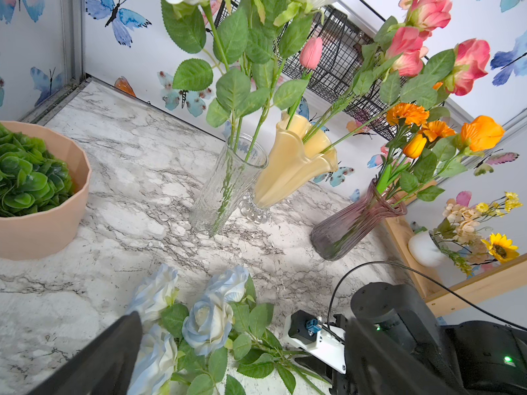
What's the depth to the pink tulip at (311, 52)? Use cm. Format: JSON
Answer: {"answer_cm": 36.9}
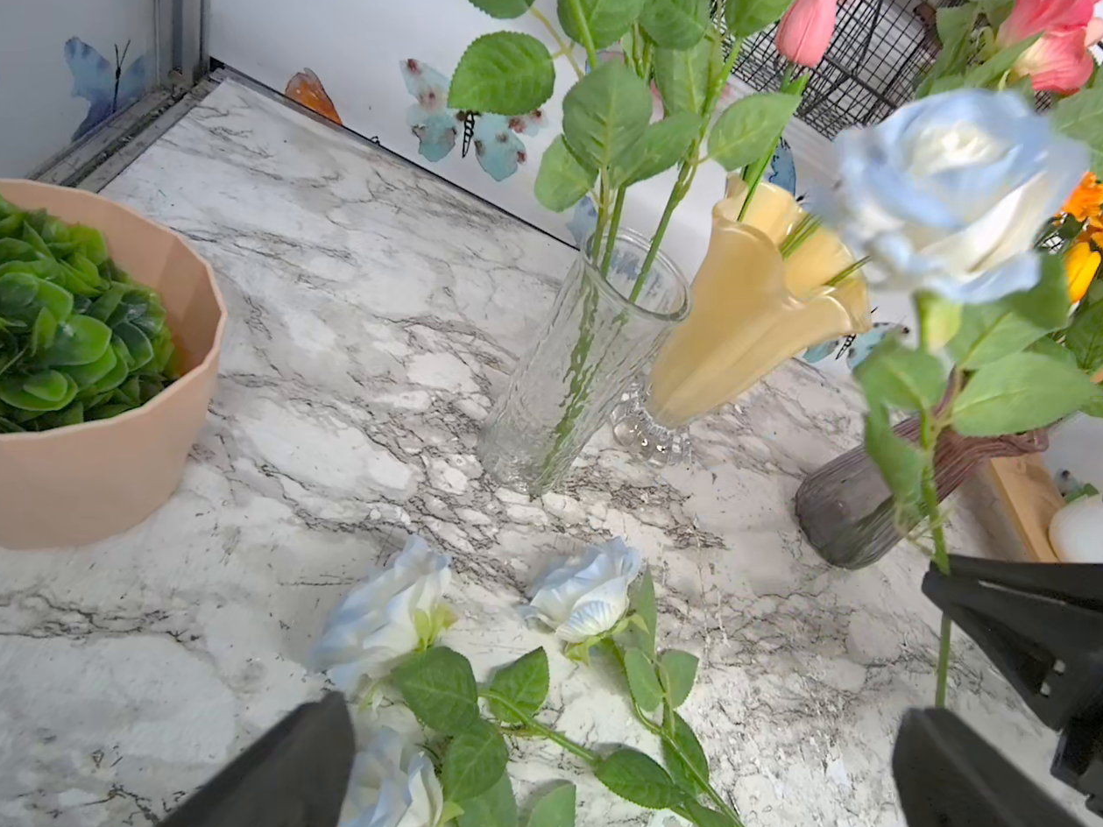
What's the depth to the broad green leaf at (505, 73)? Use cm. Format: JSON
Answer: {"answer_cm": 26.5}
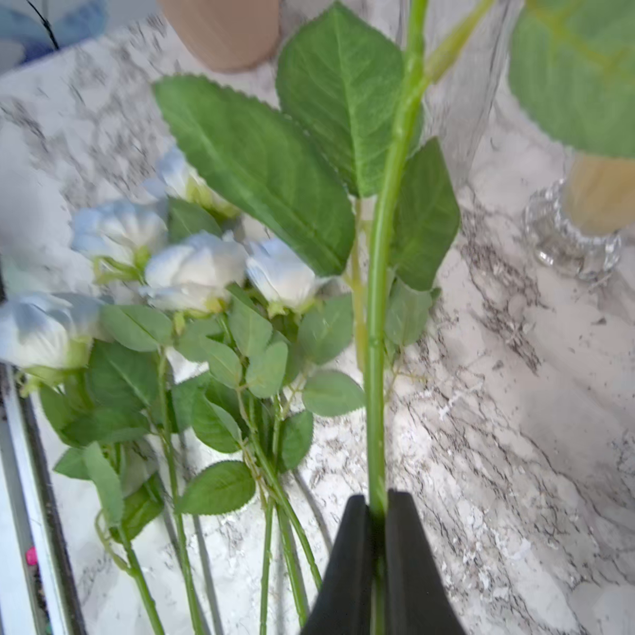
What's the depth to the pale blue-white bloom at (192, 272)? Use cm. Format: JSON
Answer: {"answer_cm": 25.2}
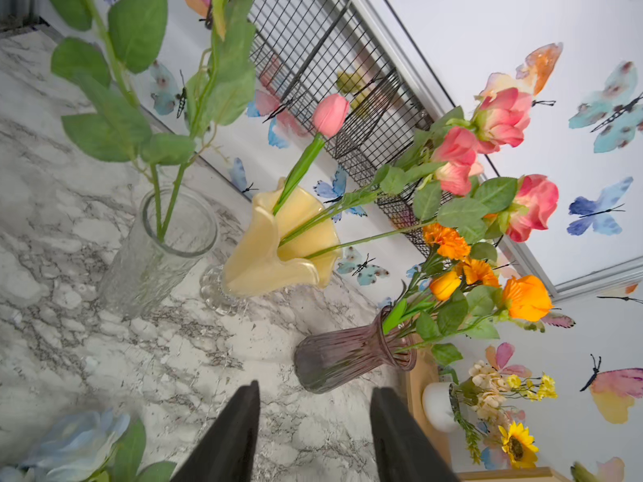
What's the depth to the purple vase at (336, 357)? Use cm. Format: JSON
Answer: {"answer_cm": 45.2}
